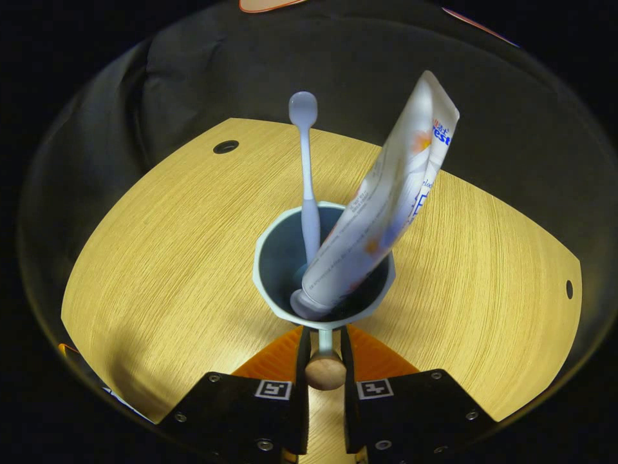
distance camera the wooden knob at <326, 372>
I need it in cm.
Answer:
I'd estimate 7.8 centimeters.
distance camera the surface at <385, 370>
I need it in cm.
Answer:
I'd estimate 7.2 centimeters.
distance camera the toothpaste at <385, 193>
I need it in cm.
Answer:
I'd estimate 8.9 centimeters.
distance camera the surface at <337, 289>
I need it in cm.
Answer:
I'd estimate 11.5 centimeters.
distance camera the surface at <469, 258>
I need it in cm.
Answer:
I'd estimate 22.5 centimeters.
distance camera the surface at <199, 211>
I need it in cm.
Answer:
I'd estimate 27.7 centimeters.
